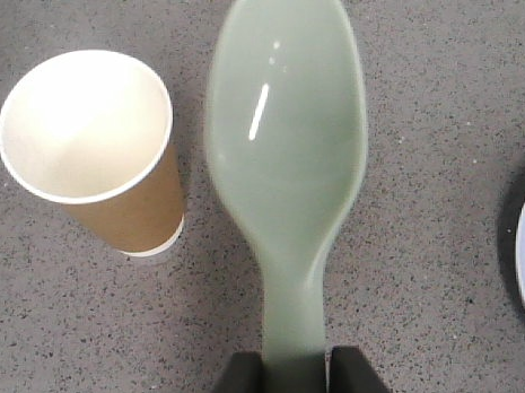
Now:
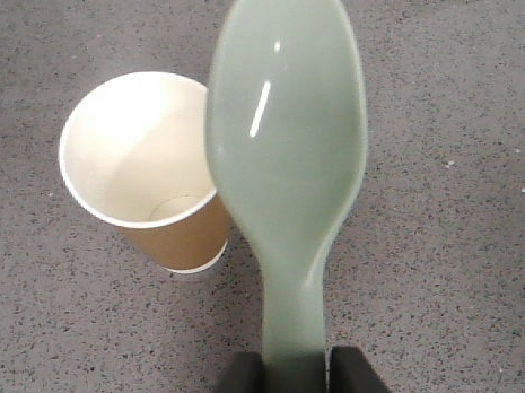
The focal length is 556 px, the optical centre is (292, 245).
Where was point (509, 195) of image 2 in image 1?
[461, 167]
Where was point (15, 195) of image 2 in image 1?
out of view
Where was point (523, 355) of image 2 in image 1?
[476, 321]
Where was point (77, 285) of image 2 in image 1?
[34, 272]
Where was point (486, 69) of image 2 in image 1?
[436, 45]
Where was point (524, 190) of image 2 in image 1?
[475, 161]
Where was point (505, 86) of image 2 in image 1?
[455, 61]
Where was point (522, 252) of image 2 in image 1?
[474, 221]
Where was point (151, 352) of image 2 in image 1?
[110, 336]
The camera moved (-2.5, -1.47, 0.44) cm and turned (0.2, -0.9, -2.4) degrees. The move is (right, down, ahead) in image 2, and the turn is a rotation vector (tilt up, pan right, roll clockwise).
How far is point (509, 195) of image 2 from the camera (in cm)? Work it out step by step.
Same point in image 1: (461, 167)
Lens distortion: small
With the camera's turn undone = (461, 167) rotated by (-0.2, 0.9, 2.4) degrees = (474, 176)
Shift in x = 474 - 509 = -35 px
Pixels from centre = 474 - 292 = 182 px
Depth = (focal length * move right - pixels from centre * move ahead) / shift = (556 * (-2.5) - 182 * 0.44) / (-35) = (-1390 - 80.08) / (-35) = -1470.08 / (-35) = 42.0 cm
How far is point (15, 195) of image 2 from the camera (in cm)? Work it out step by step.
Same point in image 1: out of view, so can't triangulate
Estimated depth ≈ 41.1 cm
